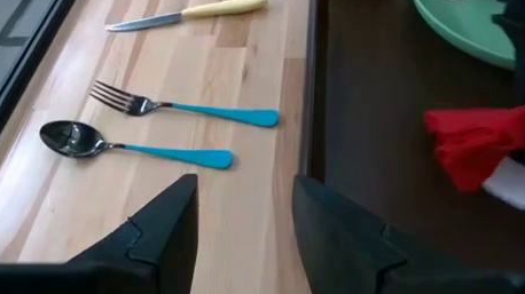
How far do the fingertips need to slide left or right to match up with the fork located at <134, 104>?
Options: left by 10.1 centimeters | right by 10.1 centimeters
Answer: left by 10.1 centimeters
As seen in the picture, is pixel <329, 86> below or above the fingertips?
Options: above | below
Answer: above
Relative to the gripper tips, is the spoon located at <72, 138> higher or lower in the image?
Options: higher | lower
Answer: higher
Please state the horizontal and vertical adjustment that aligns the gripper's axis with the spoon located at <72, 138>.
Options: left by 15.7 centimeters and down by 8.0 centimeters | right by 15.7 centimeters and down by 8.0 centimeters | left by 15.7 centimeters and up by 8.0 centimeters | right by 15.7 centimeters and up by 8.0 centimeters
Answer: left by 15.7 centimeters and down by 8.0 centimeters
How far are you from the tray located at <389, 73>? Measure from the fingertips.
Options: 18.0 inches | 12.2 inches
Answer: 12.2 inches
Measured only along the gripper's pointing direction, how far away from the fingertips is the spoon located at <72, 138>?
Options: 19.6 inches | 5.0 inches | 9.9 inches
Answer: 9.9 inches
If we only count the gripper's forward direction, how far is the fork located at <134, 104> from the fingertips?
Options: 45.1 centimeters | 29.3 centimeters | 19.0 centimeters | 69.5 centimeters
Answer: 29.3 centimeters
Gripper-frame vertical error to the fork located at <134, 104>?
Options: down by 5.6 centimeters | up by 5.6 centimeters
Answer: down by 5.6 centimeters
